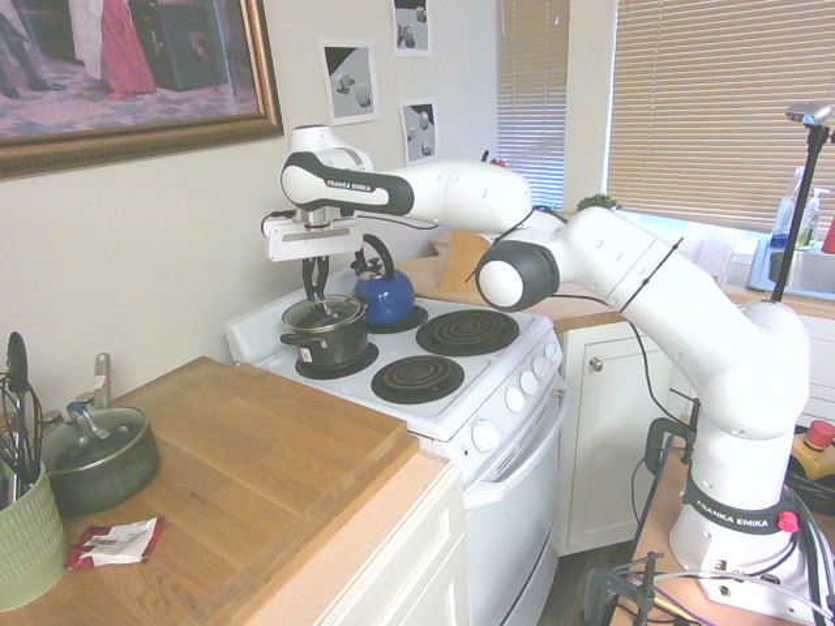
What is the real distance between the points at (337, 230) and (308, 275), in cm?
11.3
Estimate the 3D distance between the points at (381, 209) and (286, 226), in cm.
28.1
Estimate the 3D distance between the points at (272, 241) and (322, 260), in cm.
11.6
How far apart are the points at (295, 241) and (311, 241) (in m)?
0.03
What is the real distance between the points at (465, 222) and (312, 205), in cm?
26.2
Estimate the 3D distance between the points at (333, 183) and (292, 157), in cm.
9.5
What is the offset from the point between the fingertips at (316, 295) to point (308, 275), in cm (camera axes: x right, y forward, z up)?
-0.8, -4.0, 3.9
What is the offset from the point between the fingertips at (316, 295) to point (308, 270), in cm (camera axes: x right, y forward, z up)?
-0.7, -4.5, 5.0
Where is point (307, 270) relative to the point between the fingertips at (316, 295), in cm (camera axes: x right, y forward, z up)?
-1.0, -4.6, 5.0
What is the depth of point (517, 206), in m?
0.74
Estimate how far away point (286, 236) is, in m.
1.01
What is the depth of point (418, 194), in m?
0.79
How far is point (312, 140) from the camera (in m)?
0.94
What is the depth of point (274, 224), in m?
0.99
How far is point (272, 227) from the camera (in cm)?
99.3
